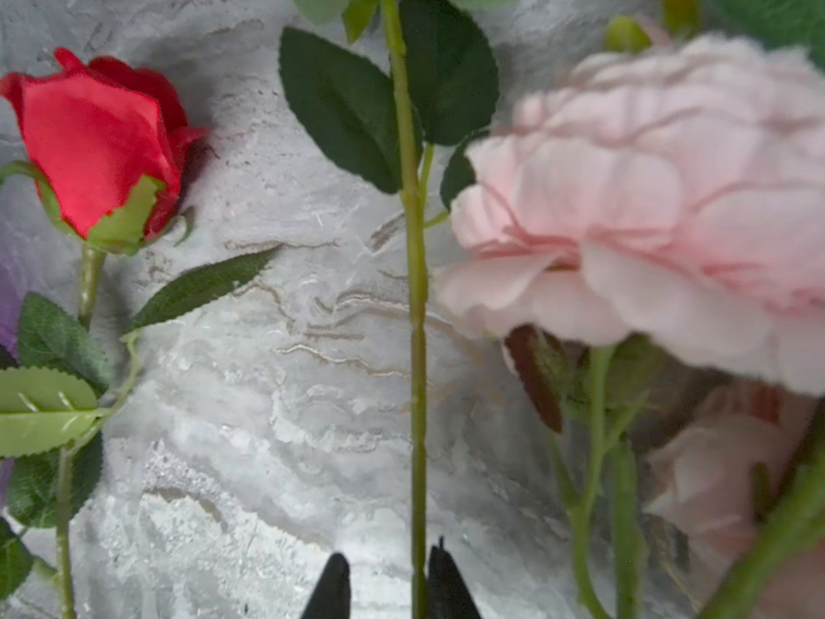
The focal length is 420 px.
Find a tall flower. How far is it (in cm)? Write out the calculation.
Position in the image: (694, 197)
Opposite edges: (667, 349), (721, 38)
Span in pixels = √((721 − 667)² + (349 − 38)²) = 316 px
Real span ≈ 4.4 cm
Depth = focal length × real span / span in pixels = 420 × 4.4 / 316 = 5.8 cm
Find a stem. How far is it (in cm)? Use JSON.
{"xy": [64, 454], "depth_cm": 15.4}
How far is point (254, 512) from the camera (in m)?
0.146
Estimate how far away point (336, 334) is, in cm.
14.4
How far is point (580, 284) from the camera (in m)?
0.064
